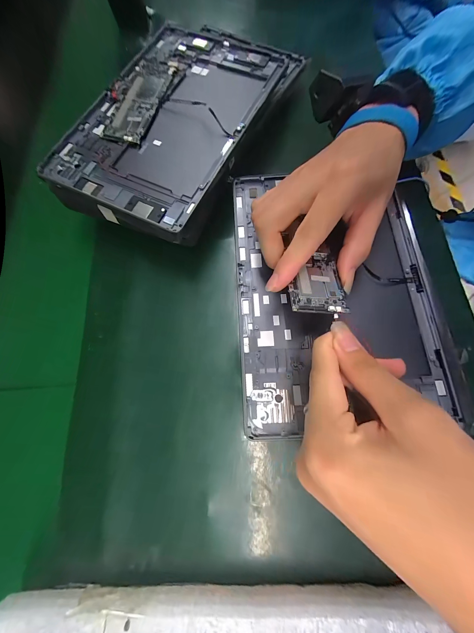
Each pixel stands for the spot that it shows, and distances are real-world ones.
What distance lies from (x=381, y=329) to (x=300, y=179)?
0.153 metres

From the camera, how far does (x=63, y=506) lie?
19.5cm

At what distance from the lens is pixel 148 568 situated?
0.185 metres

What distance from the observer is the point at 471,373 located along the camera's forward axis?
20.8cm

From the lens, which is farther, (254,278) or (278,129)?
(278,129)

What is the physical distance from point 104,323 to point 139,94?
0.248 metres

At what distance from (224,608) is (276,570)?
44 millimetres

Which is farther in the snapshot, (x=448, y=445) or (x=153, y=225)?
(x=153, y=225)

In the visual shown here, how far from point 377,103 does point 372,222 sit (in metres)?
0.113

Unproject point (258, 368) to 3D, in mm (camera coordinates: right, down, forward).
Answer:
(19, 45, 196)

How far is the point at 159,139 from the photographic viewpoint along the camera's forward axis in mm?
238

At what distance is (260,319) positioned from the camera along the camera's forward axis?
211 mm

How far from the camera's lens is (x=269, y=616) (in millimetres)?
148

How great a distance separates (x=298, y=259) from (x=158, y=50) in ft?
1.048

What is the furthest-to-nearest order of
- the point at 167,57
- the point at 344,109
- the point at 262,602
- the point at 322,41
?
the point at 322,41, the point at 167,57, the point at 344,109, the point at 262,602

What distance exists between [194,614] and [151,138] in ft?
1.285

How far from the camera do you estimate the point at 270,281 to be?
0.564 ft

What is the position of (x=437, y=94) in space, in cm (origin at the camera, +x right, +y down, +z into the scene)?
(17.0, -18.8, 19.6)

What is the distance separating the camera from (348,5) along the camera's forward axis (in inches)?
13.88

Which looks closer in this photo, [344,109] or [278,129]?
[344,109]

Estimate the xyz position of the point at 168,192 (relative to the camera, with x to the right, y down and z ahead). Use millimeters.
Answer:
(-65, -118, 219)

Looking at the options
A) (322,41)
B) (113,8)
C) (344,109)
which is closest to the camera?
(344,109)

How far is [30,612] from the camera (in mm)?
154
